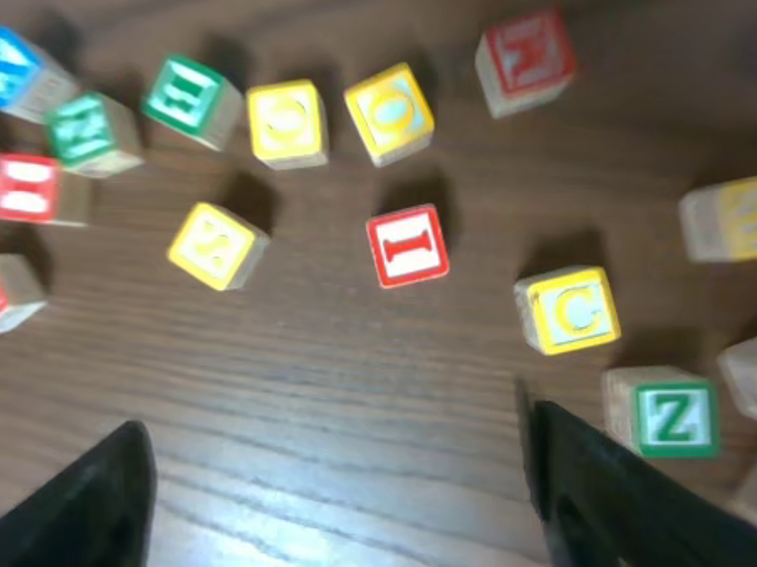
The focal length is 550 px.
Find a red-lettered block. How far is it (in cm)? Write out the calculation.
Pixel: (410, 255)
Edge pixels: (373, 255), (443, 238)
Size in pixels = √((443 − 373)² + (255 − 238)²) = 72 px
Physical size ≈ 3.0 cm
Depth = focal length × physical size ÷ size in pixels = 550 × 3.0 ÷ 72 = 22.9 cm
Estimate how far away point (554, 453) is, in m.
0.087
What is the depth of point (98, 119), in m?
0.251
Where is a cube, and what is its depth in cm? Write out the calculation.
Pixel: (385, 99)
Edge pixels: (360, 130), (425, 99)
Size in pixels = √((425 − 360)² + (130 − 99)²) = 72 px
Physical size ≈ 3.0 cm
Depth = focal length × physical size ÷ size in pixels = 550 × 3.0 ÷ 72 = 22.9 cm
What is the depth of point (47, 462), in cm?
28.6
